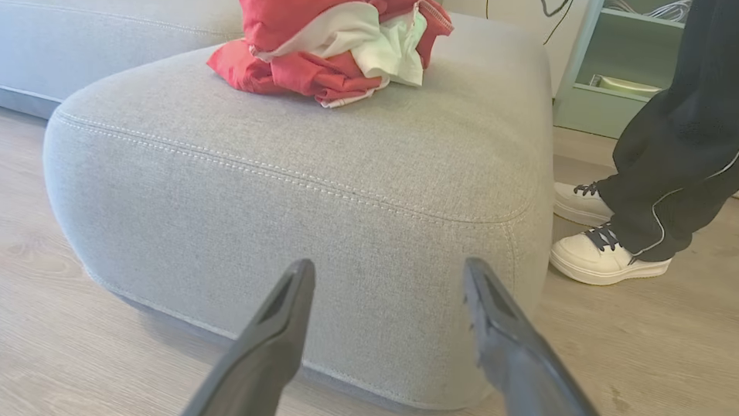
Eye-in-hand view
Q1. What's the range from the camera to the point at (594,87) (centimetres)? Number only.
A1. 136.1

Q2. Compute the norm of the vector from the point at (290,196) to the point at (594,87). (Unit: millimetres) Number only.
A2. 1445

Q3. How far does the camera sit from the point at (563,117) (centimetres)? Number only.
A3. 143.5

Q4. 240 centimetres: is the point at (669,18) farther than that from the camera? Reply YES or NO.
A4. NO.

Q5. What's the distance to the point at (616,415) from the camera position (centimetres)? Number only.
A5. 50.4

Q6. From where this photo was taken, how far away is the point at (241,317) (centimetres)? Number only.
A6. 41.5

